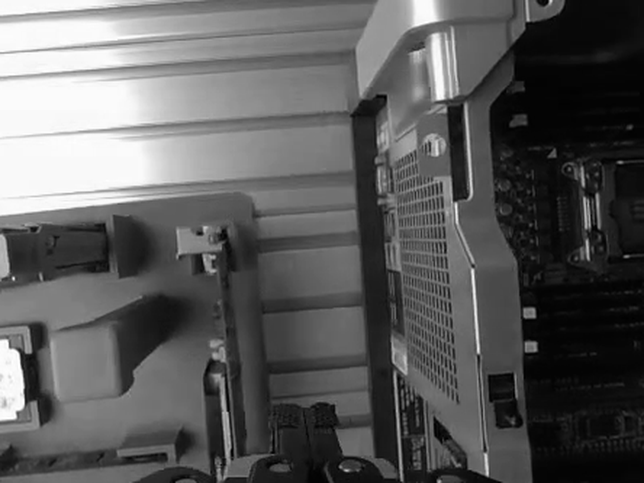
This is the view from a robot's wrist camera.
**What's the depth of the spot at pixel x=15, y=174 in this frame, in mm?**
356 mm

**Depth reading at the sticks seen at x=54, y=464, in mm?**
342 mm

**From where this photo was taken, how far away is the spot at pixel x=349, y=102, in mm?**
372 mm

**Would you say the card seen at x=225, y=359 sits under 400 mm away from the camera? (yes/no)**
Yes

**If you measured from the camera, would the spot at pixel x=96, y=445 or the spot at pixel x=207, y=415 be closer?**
The spot at pixel x=207, y=415

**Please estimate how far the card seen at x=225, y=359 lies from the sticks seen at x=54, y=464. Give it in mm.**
150 mm

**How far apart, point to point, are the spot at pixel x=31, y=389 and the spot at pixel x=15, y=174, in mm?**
138 mm

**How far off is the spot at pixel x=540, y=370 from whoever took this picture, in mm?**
368 mm

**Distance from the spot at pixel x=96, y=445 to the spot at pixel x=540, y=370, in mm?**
284 mm

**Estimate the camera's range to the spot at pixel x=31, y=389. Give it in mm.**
344 mm

